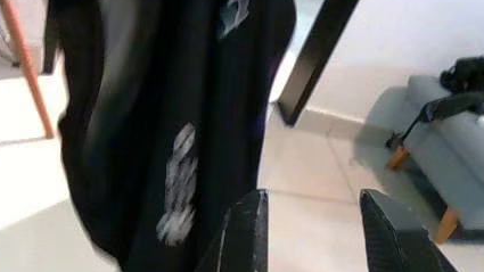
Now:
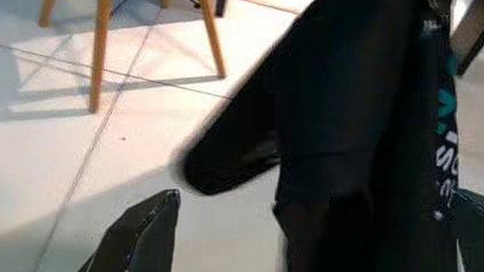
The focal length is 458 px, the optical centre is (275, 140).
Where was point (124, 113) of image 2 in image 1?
out of view
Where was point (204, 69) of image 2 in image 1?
[28, 130]
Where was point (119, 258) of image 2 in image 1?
on the gripper
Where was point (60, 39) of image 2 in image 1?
out of view
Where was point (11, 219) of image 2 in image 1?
out of view
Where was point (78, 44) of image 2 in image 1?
out of view
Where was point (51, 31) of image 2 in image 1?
out of view
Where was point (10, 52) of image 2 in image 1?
out of view
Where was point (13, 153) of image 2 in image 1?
out of view
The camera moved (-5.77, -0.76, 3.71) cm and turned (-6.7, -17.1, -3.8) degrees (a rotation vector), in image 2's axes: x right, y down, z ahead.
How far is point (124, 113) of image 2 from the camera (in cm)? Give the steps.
In image 1: out of view, so can't triangulate
Estimated depth: about 100.0 cm
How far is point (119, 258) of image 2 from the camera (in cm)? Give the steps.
In image 1: it moves with the camera, so can't triangulate
Estimated depth: about 7.9 cm
